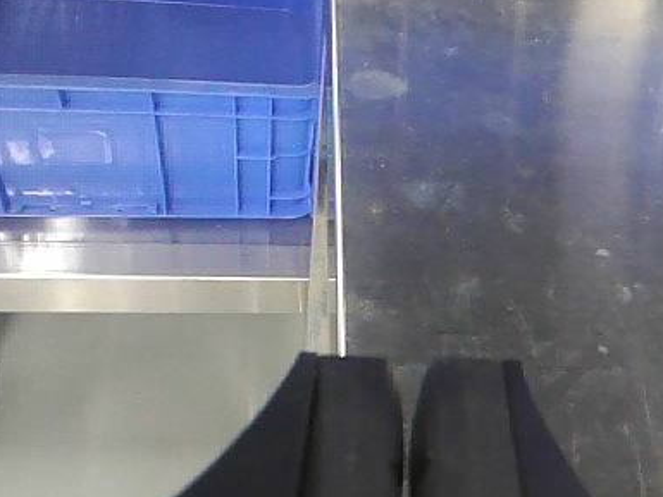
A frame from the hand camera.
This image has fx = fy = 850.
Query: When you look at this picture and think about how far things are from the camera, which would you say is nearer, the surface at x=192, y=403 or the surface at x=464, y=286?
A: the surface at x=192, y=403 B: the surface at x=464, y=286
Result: B
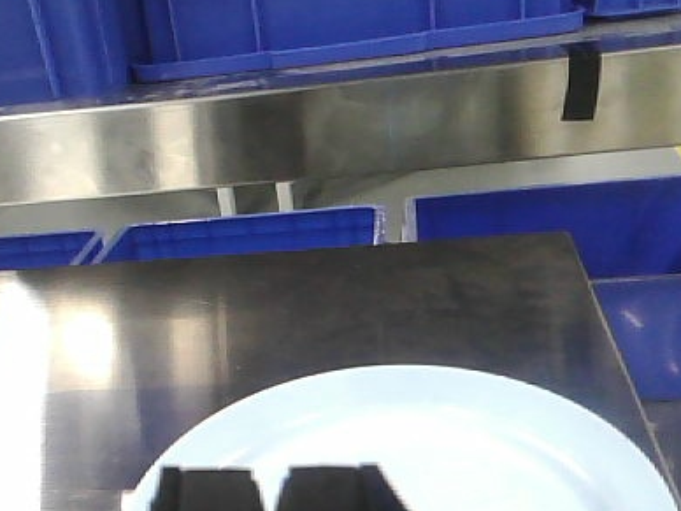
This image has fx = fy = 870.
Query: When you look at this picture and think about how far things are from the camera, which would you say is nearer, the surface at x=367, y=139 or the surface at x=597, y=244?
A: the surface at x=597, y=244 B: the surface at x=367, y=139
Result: B
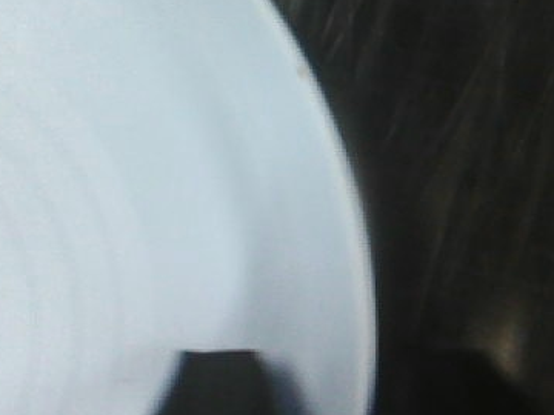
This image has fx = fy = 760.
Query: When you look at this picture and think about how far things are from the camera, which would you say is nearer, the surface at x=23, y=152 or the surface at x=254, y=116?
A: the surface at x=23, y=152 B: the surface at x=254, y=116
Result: B
